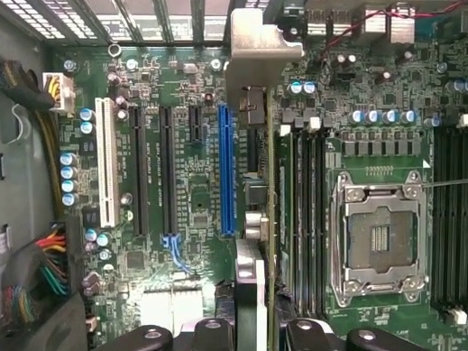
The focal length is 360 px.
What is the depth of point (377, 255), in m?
0.269
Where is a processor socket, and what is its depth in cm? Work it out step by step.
Position in the image: (376, 219)
Edges: (377, 185), (378, 294)
Size in the image = sqrt((378 - 377)^2 + (294 - 185)^2) = 109 px
Physical size ≈ 8.2 cm
Depth = focal length * physical size / size in the image = 360 * 8.2 / 109 = 27.1 cm
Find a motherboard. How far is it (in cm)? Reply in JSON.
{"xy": [164, 172], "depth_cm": 24.9}
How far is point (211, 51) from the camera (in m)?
0.250
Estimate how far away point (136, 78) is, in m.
0.246
